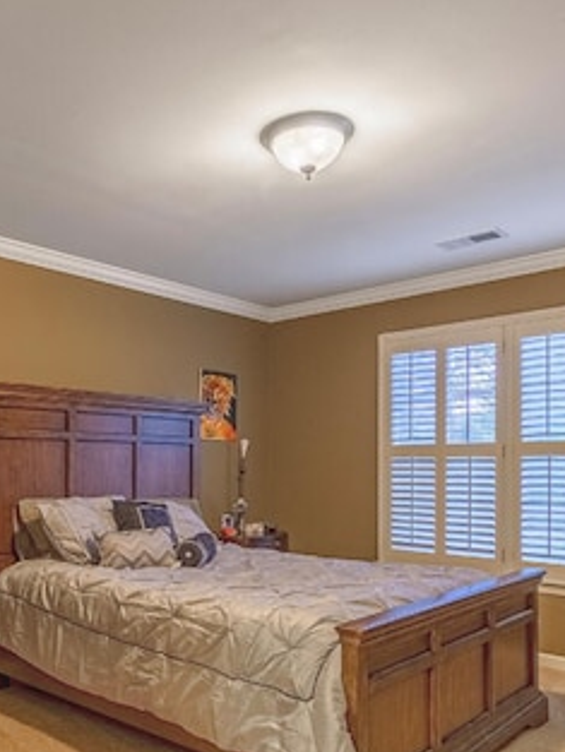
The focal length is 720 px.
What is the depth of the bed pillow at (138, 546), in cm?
374.6
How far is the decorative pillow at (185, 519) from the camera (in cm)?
429.7
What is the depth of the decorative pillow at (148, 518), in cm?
412.1
